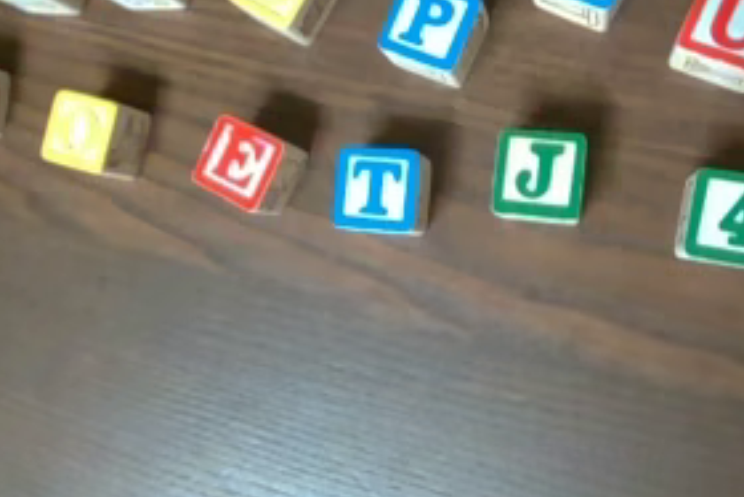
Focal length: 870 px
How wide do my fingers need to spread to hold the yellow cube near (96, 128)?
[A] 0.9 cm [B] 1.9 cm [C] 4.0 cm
[C] 4.0 cm
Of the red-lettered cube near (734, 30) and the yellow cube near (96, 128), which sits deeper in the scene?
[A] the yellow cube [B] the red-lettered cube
[A] the yellow cube
